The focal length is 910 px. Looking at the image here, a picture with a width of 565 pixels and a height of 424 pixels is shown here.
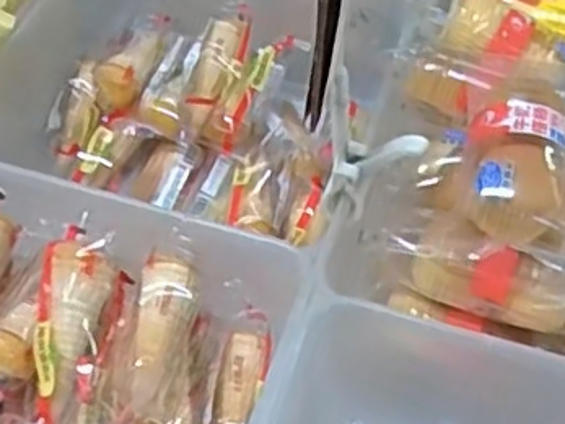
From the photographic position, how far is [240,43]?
0.799m

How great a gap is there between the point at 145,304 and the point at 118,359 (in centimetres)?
4.3

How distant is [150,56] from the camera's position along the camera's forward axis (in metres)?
0.839

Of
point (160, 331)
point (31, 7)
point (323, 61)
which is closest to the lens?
point (323, 61)

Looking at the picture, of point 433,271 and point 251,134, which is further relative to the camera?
point 251,134

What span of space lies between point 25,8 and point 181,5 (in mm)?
221

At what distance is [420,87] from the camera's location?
0.684 metres

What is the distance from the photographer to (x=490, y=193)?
54.8 cm

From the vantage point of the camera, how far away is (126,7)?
0.893 m

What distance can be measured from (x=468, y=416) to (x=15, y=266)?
327mm

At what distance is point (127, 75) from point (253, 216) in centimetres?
17.3

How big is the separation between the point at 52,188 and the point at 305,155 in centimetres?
23.5

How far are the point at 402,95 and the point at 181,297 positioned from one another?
247 mm

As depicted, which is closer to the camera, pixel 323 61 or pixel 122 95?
pixel 323 61

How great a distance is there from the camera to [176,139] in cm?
79.5

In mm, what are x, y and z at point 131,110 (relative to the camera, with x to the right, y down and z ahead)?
(-134, -90, 804)

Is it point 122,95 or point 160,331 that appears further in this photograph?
point 122,95

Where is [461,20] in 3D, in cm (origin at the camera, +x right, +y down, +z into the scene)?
(13.9, -14.9, 70.2)

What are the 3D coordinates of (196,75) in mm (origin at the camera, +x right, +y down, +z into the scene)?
(-74, -117, 782)

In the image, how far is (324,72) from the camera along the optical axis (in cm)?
48.1

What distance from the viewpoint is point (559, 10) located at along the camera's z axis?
0.783 m

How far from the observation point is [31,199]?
658 millimetres

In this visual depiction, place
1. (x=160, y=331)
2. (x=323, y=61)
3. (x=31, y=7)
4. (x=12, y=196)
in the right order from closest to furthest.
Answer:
(x=323, y=61)
(x=160, y=331)
(x=12, y=196)
(x=31, y=7)
